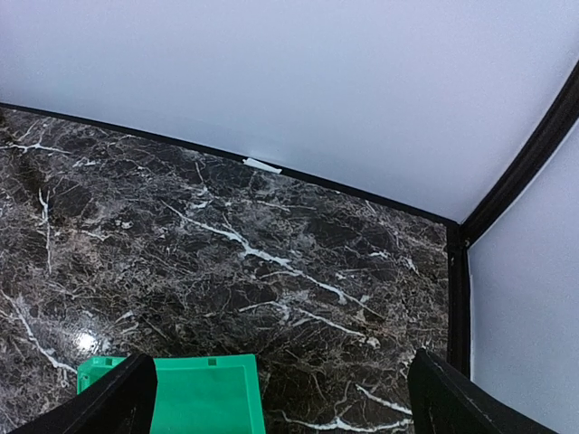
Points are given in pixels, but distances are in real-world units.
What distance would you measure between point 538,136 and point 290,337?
41.9 cm

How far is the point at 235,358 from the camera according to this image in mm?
230

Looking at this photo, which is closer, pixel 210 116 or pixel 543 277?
pixel 543 277

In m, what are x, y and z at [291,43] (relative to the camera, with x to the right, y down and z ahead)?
(0.013, -0.218, 0.348)

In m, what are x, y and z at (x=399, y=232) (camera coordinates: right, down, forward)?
(0.173, 0.022, 0.432)

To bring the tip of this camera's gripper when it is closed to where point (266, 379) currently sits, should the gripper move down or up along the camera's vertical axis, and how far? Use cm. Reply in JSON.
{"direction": "down", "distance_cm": 11.6}

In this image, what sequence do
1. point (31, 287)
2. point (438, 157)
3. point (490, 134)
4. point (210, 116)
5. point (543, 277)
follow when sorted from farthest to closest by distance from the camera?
point (210, 116) → point (438, 157) → point (490, 134) → point (31, 287) → point (543, 277)

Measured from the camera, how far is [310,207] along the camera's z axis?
1.445ft

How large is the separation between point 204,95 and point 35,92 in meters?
0.454

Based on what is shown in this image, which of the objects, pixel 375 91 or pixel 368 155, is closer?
pixel 375 91

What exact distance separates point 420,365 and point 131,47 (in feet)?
1.715

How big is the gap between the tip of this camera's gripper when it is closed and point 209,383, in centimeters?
20.6

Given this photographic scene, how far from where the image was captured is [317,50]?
0.347 m

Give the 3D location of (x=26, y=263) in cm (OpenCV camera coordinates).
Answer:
(-34.8, 6.3, 32.3)

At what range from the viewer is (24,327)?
0.895ft

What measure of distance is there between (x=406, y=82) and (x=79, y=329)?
19.47 inches

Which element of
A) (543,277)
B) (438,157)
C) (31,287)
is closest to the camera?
(543,277)

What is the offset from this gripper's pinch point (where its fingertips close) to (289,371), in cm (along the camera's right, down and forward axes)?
(0.8, 11.0, 20.7)

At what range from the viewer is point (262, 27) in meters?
0.340

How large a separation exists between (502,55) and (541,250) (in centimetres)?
24.7

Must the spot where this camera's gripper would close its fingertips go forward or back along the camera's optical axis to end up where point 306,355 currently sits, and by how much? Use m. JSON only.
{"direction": "forward", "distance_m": 0.219}

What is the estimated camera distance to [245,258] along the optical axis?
379 millimetres

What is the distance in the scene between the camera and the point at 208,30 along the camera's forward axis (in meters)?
0.357

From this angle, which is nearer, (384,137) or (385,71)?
(385,71)

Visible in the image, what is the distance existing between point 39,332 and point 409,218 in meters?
0.536

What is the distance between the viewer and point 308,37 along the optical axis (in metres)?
0.337

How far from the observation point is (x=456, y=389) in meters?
0.066
